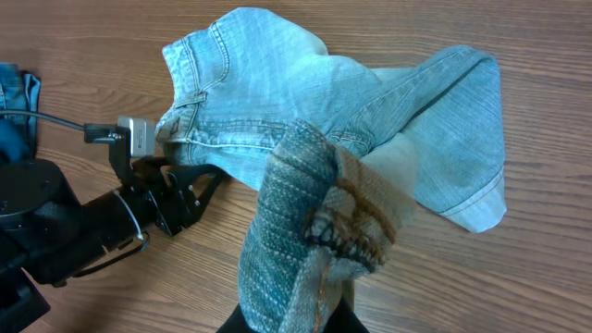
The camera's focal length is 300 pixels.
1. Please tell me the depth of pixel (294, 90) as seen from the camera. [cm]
about 35.2 centimetres
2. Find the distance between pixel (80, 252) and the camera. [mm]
about 281 millimetres
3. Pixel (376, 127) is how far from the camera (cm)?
about 30.3 centimetres
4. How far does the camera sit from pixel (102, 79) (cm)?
about 50.7 centimetres
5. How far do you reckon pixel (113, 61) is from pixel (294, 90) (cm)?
about 35.2 centimetres
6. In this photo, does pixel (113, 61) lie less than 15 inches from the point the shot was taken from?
no
